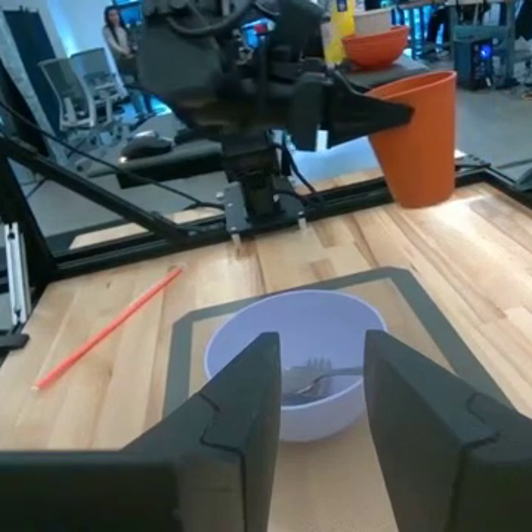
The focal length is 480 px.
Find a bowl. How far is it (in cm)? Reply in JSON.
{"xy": [374, 50], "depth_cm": 102.8}
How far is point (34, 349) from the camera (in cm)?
59.6
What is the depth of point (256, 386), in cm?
7.7
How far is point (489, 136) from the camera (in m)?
3.544
